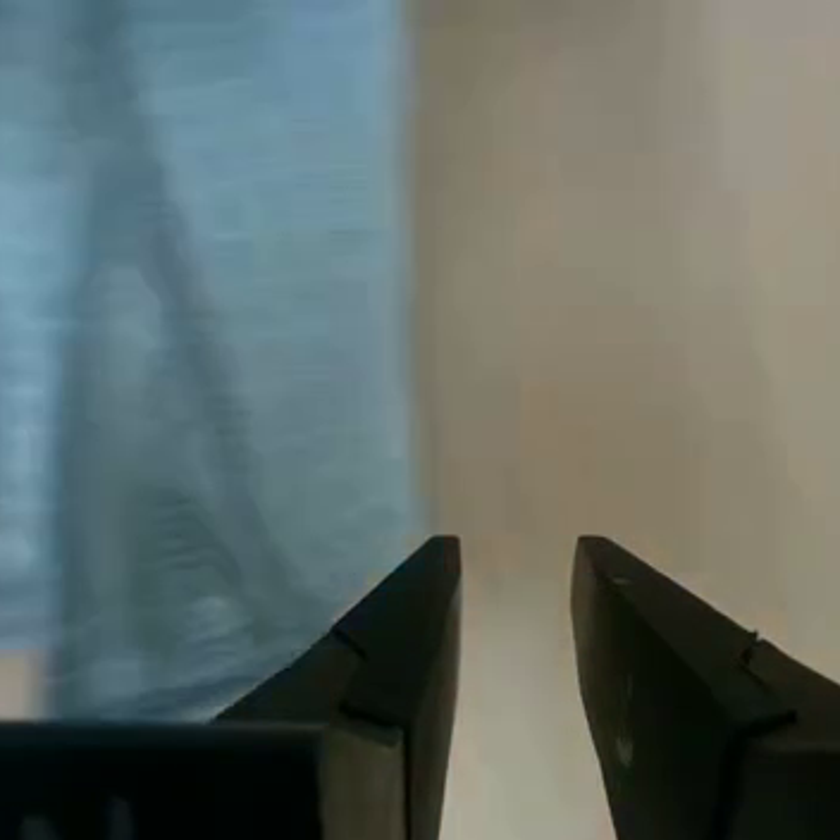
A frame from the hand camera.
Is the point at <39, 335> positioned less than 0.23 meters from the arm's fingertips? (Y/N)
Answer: Y.
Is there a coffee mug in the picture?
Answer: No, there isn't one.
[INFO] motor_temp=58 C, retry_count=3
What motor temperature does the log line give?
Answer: 58 C
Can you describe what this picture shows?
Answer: A blurry close view of a wrinkled blue cloth lying on a plain beige surface, with the two dark jaws of a gripper at the bottom.
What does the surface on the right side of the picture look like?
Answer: Plain, smooth and beige
